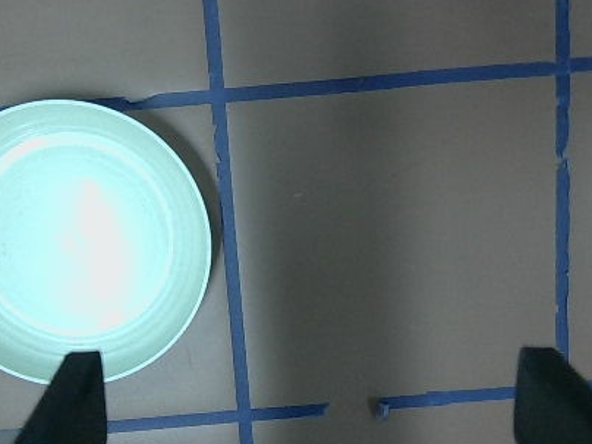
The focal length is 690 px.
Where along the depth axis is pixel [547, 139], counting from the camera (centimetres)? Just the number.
48.8
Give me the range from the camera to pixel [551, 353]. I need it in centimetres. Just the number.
14.3
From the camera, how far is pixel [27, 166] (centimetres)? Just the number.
46.0
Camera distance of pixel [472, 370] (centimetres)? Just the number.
51.9
